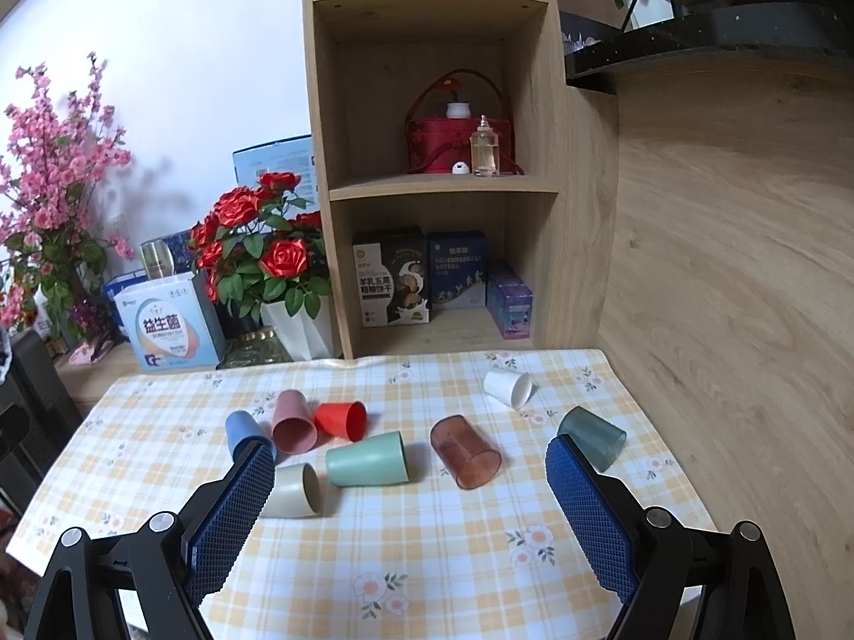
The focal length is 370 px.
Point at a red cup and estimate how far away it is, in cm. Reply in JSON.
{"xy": [345, 421], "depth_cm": 53.5}
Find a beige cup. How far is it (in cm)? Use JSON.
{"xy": [295, 496], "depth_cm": 41.1}
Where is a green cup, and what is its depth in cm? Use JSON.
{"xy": [374, 461], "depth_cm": 46.0}
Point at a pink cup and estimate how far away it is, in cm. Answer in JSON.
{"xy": [286, 424], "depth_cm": 56.7}
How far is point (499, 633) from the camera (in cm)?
29.4
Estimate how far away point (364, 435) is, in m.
0.584
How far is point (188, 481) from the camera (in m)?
0.493
